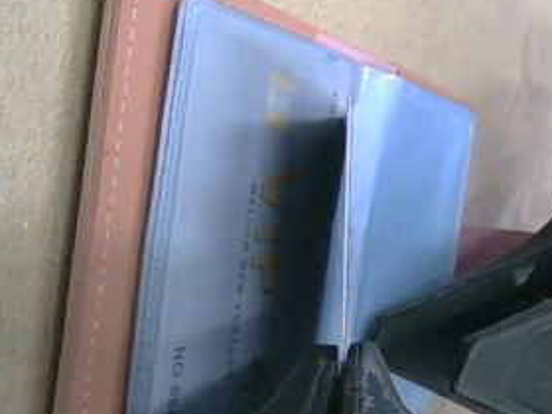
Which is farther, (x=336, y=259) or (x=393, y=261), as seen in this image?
(x=393, y=261)

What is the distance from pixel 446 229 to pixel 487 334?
0.079 metres

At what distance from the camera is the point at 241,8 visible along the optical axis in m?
0.148

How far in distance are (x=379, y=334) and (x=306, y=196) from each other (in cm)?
4.7

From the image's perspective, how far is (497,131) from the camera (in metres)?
0.285

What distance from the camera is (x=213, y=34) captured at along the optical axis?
136 millimetres

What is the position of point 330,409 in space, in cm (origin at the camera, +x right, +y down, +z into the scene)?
(0.8, 2.9, 10.8)

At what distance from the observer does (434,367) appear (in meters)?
0.197

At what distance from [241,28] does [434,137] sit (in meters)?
0.092

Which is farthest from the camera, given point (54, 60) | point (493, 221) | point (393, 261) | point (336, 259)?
point (493, 221)

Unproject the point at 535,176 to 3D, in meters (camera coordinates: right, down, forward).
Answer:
(0.117, -0.014, 0.335)

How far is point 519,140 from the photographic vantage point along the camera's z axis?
309mm

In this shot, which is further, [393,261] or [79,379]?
[393,261]

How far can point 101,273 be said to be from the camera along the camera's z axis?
12.7 centimetres

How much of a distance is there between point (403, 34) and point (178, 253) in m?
0.109

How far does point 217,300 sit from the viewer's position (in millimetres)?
147

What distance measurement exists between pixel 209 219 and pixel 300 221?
0.100 feet

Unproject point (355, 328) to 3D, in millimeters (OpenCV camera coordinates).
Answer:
(20, 31, 192)

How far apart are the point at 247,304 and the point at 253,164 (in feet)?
0.092

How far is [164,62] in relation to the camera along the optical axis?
0.131 meters

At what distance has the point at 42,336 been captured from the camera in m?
0.128

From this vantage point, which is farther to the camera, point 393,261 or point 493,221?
point 493,221

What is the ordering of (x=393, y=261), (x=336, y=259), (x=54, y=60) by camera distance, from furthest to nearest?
1. (x=393, y=261)
2. (x=336, y=259)
3. (x=54, y=60)
